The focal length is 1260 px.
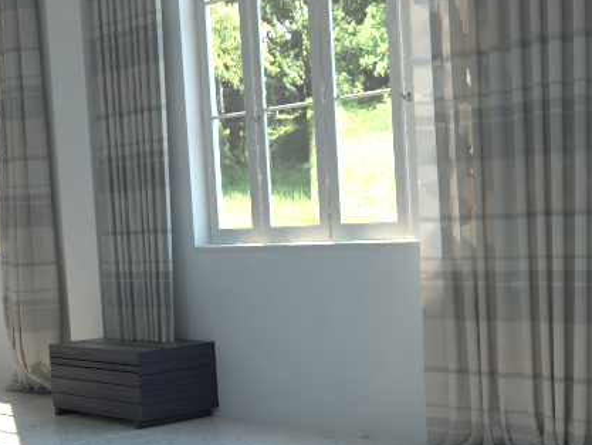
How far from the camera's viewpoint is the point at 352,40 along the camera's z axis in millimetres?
5994

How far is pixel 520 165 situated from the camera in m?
5.01

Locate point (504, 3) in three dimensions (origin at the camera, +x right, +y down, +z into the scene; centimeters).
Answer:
(83, -87, 510)

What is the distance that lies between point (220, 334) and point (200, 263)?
0.41m

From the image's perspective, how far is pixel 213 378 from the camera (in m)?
6.76

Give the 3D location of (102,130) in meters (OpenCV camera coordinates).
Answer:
(-1.11, -0.53, 7.26)

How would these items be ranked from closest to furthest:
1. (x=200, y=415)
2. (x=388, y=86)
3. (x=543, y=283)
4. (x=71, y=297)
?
(x=543, y=283) < (x=388, y=86) < (x=200, y=415) < (x=71, y=297)

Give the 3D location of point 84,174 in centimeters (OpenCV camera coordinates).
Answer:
(-125, -28, 744)

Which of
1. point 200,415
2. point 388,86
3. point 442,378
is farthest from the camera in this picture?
point 200,415

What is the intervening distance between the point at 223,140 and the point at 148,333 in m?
1.18

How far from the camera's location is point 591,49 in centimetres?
480

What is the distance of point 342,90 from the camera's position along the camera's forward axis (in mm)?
6062

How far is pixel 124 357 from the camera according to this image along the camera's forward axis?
21.5 feet

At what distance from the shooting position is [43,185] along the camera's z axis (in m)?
7.86

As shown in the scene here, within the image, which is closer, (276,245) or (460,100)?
(460,100)

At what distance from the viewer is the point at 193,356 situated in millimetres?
6674

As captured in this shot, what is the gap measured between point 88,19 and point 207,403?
91.8 inches

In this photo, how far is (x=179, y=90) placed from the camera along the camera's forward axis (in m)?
6.88

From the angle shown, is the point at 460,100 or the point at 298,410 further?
the point at 298,410

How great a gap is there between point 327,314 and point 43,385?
8.85 feet

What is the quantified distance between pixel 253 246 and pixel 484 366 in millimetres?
1693

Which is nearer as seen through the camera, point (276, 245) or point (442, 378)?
point (442, 378)

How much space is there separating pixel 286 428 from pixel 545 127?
217 centimetres
